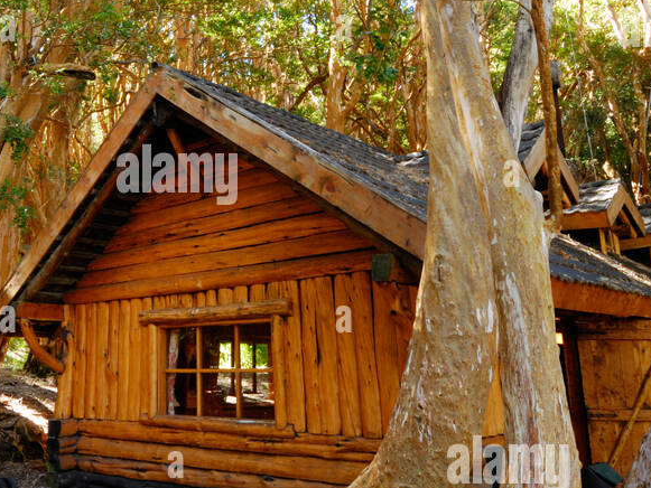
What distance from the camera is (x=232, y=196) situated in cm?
880

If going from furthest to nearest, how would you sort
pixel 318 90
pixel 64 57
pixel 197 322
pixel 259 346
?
pixel 318 90 → pixel 259 346 → pixel 64 57 → pixel 197 322

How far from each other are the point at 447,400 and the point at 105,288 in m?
6.15

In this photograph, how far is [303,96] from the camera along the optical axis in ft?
61.0

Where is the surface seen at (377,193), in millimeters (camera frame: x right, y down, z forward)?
(385, -422, 6416)

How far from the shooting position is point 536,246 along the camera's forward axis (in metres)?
4.12

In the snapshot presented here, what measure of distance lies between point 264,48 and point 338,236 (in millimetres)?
10845

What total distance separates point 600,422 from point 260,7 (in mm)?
13621

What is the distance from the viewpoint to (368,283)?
7.70 m

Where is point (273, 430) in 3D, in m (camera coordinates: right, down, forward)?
(-0.59, 2.02, 8.30)

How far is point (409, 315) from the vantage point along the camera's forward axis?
717 cm

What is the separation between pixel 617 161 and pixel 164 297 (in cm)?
2072

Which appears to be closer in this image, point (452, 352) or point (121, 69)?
point (452, 352)

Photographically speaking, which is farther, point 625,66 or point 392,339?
point 625,66

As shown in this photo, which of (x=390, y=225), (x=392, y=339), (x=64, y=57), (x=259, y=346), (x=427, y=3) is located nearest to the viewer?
(x=427, y=3)

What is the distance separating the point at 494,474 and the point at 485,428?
0.48 meters

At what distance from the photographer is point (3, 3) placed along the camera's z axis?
32.5 ft

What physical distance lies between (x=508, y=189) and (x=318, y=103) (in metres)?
17.0

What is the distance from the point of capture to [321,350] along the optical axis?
805 centimetres

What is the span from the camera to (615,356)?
9.68 m

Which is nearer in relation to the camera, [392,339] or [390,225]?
[390,225]

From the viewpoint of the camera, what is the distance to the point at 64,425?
403 inches

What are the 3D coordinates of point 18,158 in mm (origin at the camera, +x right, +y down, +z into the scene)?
(-4293, -1203, 10014)
